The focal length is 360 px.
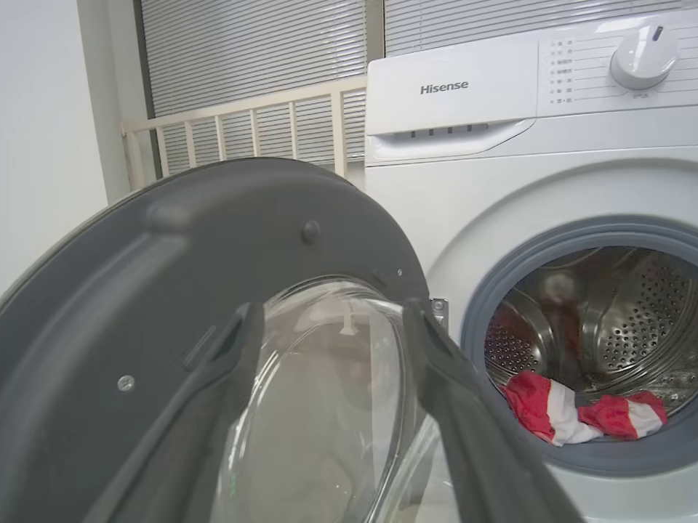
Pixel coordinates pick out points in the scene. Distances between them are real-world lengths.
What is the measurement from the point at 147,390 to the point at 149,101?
2.02 m

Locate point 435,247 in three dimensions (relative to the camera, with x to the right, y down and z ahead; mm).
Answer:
(112, -17, 472)

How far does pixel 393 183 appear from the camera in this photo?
0.48 metres

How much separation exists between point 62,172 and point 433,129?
1.48 metres

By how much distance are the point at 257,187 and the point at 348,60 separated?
1.34m

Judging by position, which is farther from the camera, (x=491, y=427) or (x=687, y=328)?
(x=687, y=328)

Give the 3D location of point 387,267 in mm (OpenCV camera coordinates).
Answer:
(37, 7, 347)

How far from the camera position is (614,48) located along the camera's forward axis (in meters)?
0.38

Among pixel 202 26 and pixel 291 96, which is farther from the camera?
pixel 202 26

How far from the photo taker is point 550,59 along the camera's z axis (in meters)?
0.40

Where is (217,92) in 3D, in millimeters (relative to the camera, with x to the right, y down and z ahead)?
(-595, -760, 1589)

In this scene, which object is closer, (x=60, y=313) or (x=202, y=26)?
(x=60, y=313)

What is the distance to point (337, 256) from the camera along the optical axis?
0.28 m

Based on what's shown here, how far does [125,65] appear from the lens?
1676 mm

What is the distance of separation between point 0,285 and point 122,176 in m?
0.65

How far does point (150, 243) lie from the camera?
17.6 centimetres

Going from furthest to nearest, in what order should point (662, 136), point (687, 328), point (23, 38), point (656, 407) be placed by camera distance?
1. point (23, 38)
2. point (687, 328)
3. point (656, 407)
4. point (662, 136)

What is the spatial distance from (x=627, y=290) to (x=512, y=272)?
1.421 ft

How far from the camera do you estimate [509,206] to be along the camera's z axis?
0.45 metres

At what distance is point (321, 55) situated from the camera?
139.1cm

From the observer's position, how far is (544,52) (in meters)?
0.41

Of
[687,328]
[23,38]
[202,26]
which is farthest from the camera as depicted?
[202,26]

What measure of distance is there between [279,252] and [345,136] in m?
1.18
